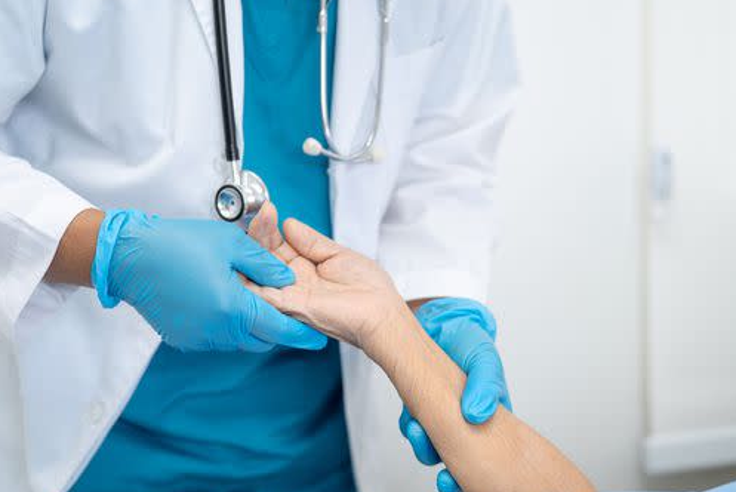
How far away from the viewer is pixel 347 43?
1.02 m

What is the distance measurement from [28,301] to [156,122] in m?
0.26

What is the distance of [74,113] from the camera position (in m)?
0.90

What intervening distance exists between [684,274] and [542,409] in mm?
427

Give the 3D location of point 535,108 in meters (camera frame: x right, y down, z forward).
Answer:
(0.33, -0.27, 1.54)

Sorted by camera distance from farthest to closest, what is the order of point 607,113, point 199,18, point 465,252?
point 607,113 > point 465,252 > point 199,18

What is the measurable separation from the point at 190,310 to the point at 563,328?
105cm

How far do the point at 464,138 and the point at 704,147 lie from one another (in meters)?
0.72

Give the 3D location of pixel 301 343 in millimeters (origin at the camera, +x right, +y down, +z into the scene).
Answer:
(-75, 109, 859)

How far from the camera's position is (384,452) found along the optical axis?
153cm

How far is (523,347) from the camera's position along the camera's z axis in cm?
161

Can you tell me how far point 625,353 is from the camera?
1.72 meters

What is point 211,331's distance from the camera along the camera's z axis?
799 mm

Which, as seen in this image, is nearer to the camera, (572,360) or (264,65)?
(264,65)

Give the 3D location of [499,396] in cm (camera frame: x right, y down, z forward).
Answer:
(16, 18, 94)

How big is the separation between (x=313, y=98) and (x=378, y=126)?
0.10 metres

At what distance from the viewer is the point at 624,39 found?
1.58 meters

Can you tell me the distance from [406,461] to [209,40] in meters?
0.99

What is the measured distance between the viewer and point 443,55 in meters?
1.17

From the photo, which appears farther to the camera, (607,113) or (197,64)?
(607,113)

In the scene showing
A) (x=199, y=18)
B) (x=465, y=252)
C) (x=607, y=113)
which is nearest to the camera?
(x=199, y=18)

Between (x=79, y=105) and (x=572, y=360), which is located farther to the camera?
(x=572, y=360)

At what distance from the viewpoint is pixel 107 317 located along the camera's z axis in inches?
37.9
